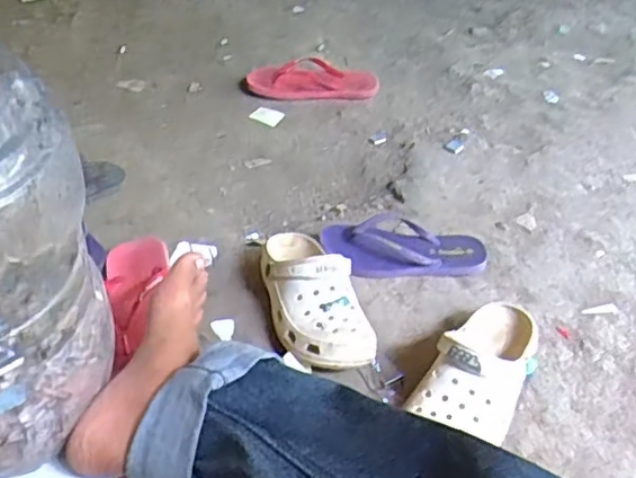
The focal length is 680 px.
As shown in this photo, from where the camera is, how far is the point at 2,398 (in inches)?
19.41

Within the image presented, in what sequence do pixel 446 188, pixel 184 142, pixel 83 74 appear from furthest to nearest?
pixel 83 74, pixel 184 142, pixel 446 188

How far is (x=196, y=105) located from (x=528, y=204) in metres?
0.69

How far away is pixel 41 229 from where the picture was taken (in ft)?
1.47

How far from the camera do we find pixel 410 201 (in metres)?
1.08

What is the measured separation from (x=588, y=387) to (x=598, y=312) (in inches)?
5.36

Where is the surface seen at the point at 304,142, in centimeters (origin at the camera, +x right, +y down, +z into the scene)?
(-2.6, -18.3, 128.1)

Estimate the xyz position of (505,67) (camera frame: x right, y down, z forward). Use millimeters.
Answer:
(406, -371, 1463)

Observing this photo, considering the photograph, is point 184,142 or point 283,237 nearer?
point 283,237

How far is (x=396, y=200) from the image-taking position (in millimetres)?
1093

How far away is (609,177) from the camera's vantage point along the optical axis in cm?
111.6

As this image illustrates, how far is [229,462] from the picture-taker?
1.660ft

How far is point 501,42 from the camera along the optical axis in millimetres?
1557

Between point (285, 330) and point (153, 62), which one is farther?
point (153, 62)

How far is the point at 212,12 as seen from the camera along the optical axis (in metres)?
1.60

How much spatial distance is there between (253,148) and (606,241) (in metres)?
0.63

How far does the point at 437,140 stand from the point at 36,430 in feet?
2.88

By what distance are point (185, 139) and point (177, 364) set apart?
2.479 feet

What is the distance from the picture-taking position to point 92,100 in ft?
4.40

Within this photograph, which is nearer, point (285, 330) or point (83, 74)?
point (285, 330)

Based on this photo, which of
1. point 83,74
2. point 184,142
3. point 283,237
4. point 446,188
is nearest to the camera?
point 283,237

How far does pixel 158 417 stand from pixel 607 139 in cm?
96.6

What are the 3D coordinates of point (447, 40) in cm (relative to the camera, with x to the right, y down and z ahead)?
(30.1, -46.3, 157.4)
